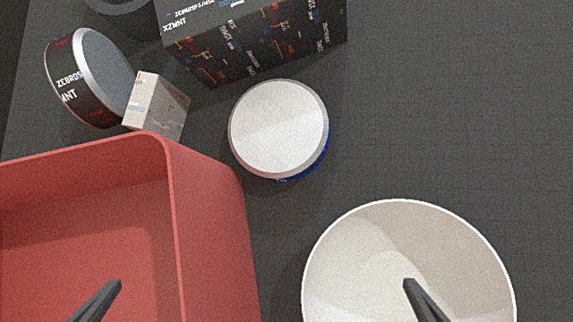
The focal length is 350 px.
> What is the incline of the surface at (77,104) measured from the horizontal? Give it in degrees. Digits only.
50
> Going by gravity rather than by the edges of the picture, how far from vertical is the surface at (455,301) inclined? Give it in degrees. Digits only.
45
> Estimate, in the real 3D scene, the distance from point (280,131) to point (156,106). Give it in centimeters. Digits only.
10.6
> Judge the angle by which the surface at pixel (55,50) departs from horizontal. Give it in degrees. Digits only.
15
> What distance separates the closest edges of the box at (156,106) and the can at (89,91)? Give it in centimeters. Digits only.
1.5
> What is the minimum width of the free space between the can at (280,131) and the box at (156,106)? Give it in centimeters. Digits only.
5.7
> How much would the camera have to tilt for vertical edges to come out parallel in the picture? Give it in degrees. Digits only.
75
